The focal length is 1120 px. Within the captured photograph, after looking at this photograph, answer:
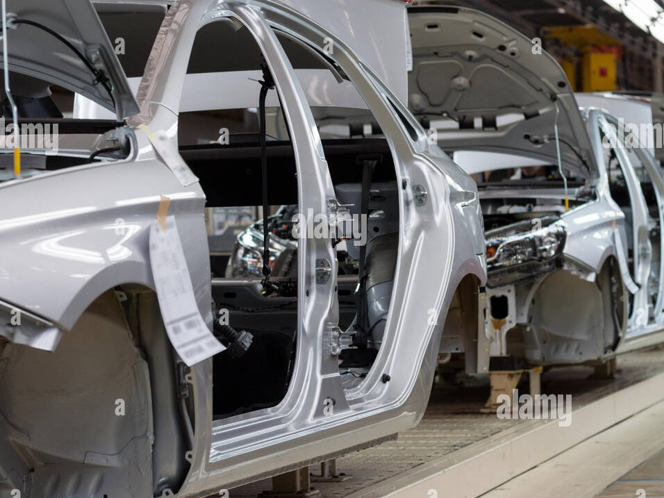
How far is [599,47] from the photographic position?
2077cm

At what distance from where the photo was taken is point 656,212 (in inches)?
373

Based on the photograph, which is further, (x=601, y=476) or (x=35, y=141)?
(x=601, y=476)

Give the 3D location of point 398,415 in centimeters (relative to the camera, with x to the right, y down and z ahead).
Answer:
(23, 59, 395)

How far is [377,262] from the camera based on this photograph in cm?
440

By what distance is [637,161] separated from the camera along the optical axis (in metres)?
8.84

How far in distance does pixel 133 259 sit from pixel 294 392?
0.98m

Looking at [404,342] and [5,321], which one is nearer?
[5,321]

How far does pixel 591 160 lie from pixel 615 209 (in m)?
0.35

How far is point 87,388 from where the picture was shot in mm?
2741

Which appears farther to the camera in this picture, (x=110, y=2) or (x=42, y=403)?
(x=110, y=2)

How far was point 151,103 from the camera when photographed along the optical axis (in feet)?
9.46

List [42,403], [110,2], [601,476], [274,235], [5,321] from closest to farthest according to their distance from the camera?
[5,321] → [42,403] → [110,2] → [601,476] → [274,235]

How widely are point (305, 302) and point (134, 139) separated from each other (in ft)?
2.85

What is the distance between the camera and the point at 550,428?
6.01 metres

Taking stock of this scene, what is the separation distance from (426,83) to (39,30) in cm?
420

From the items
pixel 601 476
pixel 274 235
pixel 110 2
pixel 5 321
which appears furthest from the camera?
pixel 274 235

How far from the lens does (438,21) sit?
608 centimetres

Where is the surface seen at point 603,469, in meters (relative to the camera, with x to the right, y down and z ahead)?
(1.44, 1.17, 5.93)

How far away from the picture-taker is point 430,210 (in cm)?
430

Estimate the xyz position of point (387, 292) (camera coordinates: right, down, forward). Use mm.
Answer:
(213, 169, 4316)

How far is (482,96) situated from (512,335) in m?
1.49

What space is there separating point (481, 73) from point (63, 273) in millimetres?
4710
